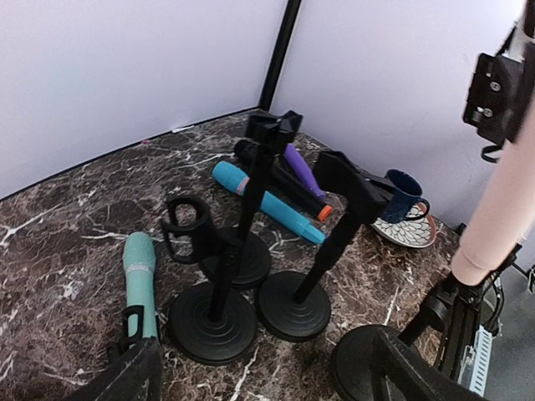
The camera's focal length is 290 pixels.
Q: How much left-right adjustment before the fingers are lined up with the microphone at pixel <501, 210> in inches? Number only. Count left as positive.
A: -4.6
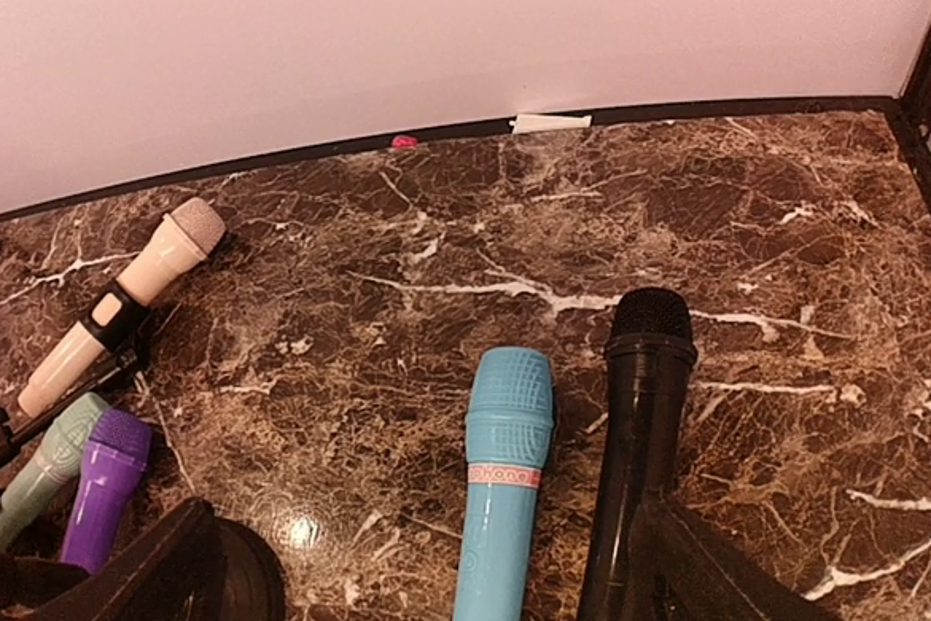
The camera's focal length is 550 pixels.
Q: How much left-right adjustment before the fingers are lined up with the black microphone at pixel <640, 446> in inches? Number only. Count left as positive.
A: -3.9
